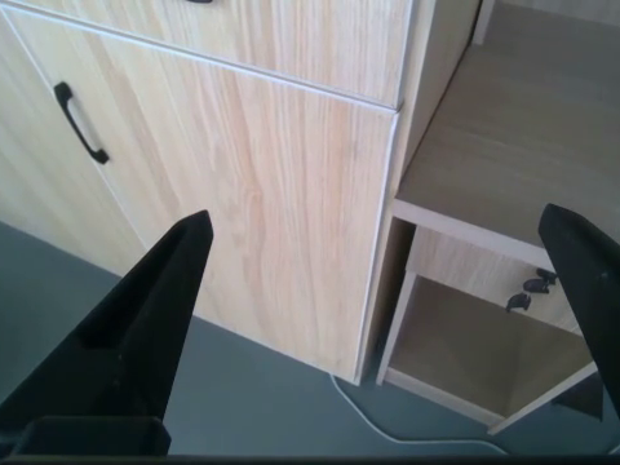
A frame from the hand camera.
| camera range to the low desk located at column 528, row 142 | 49.1 centimetres |
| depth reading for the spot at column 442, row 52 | 40.0 centimetres |
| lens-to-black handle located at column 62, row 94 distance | 52.7 centimetres |
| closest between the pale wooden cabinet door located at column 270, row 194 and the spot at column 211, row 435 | The pale wooden cabinet door located at column 270, row 194 |
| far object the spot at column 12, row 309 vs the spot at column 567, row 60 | The spot at column 12, row 309 |
